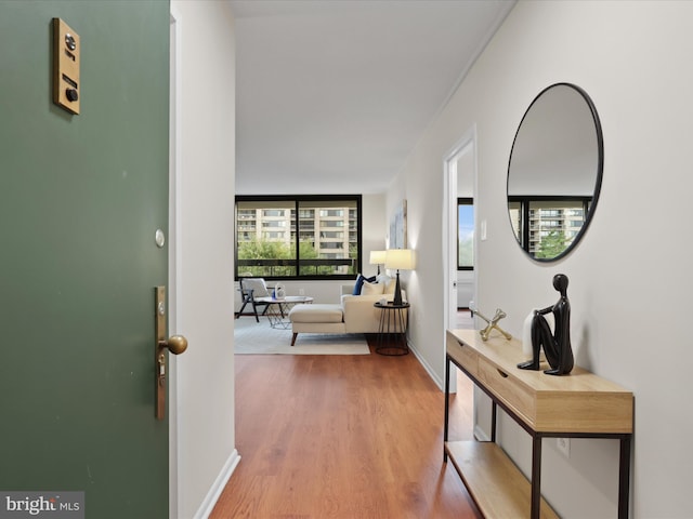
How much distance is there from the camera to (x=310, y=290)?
8.83 m

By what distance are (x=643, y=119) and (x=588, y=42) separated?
489 millimetres

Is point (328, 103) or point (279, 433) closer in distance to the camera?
point (279, 433)

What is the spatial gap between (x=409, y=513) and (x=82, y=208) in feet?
6.12

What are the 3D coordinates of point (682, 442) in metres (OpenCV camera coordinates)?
(0.89, 0.48, 1.09)

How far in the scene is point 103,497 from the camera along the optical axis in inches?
29.3

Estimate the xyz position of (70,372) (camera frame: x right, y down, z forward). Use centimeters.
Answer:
(-45, 18, 67)

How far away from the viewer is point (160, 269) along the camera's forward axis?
99 centimetres

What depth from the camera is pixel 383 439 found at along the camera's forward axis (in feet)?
8.67

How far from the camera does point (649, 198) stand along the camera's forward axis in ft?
3.97

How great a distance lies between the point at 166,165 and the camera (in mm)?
1020

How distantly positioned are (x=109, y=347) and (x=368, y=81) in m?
2.87

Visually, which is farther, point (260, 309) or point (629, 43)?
point (260, 309)

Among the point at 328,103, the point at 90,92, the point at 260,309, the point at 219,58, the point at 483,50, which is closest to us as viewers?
the point at 90,92

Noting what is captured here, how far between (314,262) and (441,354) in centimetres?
545

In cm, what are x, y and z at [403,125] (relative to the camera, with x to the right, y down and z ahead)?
(58, -135, 418)

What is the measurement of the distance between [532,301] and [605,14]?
1177 millimetres

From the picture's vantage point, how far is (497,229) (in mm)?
2412

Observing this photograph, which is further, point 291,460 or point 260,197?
point 260,197

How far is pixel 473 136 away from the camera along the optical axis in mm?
2824

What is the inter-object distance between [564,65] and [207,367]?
200 cm

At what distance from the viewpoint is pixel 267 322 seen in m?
7.49

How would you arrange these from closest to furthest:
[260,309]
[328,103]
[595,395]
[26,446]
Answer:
[26,446]
[595,395]
[328,103]
[260,309]
